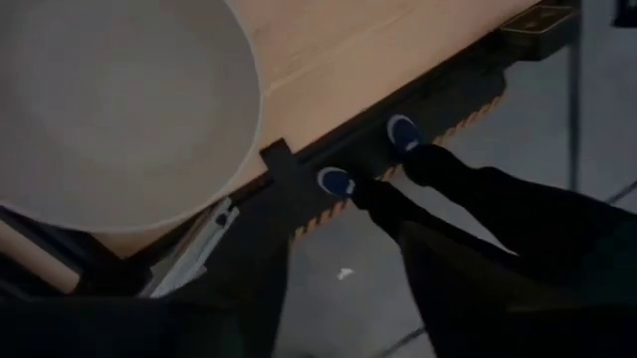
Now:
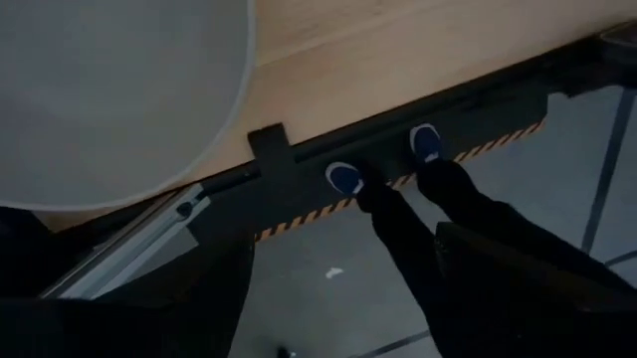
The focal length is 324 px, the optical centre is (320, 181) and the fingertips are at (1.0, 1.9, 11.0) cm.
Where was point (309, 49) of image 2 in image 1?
[293, 80]
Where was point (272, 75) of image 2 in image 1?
[271, 103]
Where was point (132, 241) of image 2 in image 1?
[190, 249]
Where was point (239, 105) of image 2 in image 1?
[258, 136]
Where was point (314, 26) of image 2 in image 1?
[291, 64]
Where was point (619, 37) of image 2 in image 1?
[516, 26]
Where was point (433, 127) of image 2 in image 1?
[407, 117]
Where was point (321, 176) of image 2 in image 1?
[315, 182]
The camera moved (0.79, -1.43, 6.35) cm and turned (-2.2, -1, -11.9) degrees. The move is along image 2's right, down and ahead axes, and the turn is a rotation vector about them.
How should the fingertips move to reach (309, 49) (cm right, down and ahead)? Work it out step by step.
Match in image 1: (293, 80)
Lens distortion: small
With the camera's turn undone = (293, 80) rotated by (2.2, 1, 11.9) degrees = (321, 63)
Disparity in y = 63 − 49 = 14 px
Pixels from centre = 63 − 181 = -118 px
Depth = (focal length × move down − pixels from centre × move ahead) / disparity = (324 × (-1.43) − (-118) × 6.35) / 14 = (-463.32 − (-749.3)) / 14 = 285.98 / 14 = 20.4 cm
Right of the camera = (x − centre x) × depth / focal length = (309 − 320) × 20.4 / 324 = -0.7 cm
Down from the camera = (y − centre y) × depth / focal length = (49 − 181) × 20.4 / 324 = -8.3 cm
From the fingertips = (right, down, depth) − fingertips = (-0.7, -8.3, 20.4) − (1.0, 1.9, 11.0) = (-1.7, -10.2, 9.4) cm
Would closing now pinch that exact spot? no
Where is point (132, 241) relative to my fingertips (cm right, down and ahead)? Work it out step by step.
Match in image 1: (190, 249)
Lens distortion: small
With the camera's turn undone = (190, 249) rotated by (2.2, 1, 11.9) degrees = (187, 209)
Disparity in x = 187 − 132 = 55 px
Pixels from centre = 187 − 320 = -133 px
Depth = (focal length × move right − pixels from centre × move ahead) / disparity = (324 × 0.79 − (-133) × 6.35) / 55 = (255.96 − (-844.55)) / 55 = 1100.51 / 55 = 20.0 cm
Right of the camera = (x − centre x) × depth / focal length = (132 − 320) × 20.0 / 324 = -11.6 cm
Down from the camera = (y − centre y) × depth / focal length = (241 − 181) × 20.0 / 324 = 3.7 cm
From the fingertips = (right, down, depth) − fingertips = (-11.6, 3.7, 20.0) − (1.0, 1.9, 11.0) = (-12.6, 1.8, 9.0) cm
Would closing now pinch that exact spot? no
